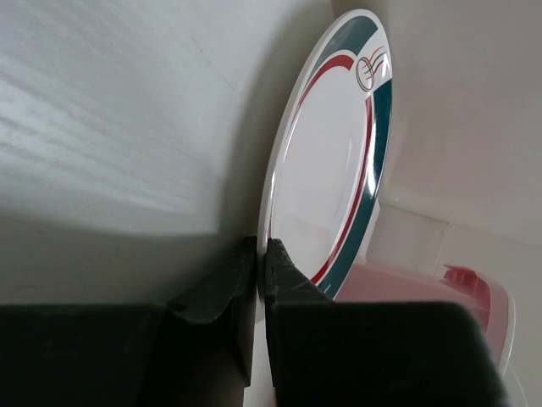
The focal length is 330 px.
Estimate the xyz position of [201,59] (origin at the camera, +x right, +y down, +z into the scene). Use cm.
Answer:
(-1.9, -3.9, 8.6)

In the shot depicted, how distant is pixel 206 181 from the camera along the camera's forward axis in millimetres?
103

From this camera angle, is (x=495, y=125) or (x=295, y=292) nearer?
(x=295, y=292)

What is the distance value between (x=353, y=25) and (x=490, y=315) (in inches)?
8.80

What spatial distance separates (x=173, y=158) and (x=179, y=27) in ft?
0.103

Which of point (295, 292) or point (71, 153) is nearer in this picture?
point (71, 153)

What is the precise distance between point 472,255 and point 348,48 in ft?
2.128

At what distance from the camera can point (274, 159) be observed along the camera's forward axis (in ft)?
0.391

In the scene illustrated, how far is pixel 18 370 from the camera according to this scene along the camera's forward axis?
3.0cm

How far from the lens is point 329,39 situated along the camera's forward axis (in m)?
0.135

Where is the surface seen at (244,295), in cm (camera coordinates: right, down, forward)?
(-0.8, 2.3, 8.7)

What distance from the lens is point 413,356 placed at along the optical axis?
3.0cm

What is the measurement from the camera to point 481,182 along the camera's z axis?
0.383 meters

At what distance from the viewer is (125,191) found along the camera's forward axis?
3.00 inches

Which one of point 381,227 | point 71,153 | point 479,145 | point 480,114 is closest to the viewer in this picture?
point 71,153

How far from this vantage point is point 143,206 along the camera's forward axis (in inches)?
3.24

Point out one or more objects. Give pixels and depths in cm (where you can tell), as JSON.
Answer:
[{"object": "thin red ring", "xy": [368, 137]}, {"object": "pale pink-and-white dish rack", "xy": [423, 289], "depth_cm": 28.6}]

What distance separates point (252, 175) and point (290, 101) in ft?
0.102
